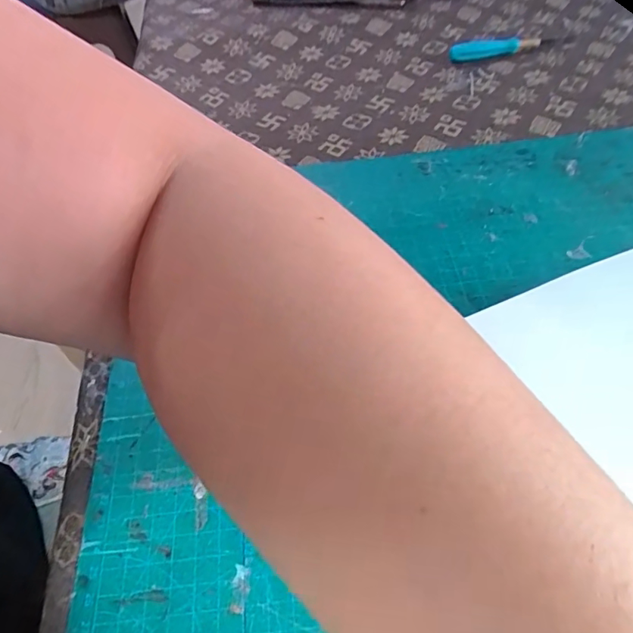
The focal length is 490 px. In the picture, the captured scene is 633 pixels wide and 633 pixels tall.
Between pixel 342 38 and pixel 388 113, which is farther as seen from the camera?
pixel 342 38

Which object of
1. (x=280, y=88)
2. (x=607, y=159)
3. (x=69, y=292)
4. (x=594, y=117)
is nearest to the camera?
(x=69, y=292)

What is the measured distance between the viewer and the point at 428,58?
442 mm

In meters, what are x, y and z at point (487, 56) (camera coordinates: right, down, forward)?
(0.148, -0.226, 0.428)

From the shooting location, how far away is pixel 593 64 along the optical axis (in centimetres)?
41.8

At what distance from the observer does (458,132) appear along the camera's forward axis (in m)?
0.376

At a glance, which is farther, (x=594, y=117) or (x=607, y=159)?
(x=594, y=117)

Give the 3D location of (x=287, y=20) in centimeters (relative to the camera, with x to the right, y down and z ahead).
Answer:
(-2.9, -29.3, 48.6)

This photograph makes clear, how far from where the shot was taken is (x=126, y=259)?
0.440ft

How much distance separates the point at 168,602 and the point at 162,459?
59 millimetres

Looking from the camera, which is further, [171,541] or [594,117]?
[594,117]

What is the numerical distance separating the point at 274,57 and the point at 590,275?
0.347 m

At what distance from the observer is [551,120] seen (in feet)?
1.233

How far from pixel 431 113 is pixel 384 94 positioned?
0.153 feet

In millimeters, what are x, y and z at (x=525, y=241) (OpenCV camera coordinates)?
(127, -46, 300)

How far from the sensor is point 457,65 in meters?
0.428

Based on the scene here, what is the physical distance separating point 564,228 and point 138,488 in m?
0.284

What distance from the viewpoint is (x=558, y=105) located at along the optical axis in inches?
15.23

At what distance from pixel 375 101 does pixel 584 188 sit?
0.588 feet

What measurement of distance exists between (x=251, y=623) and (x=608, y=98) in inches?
17.13

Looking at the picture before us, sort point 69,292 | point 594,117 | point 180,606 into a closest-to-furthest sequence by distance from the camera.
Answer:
point 69,292, point 180,606, point 594,117

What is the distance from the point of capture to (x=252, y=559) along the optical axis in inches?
8.02

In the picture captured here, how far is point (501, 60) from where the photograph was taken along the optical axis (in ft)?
1.397
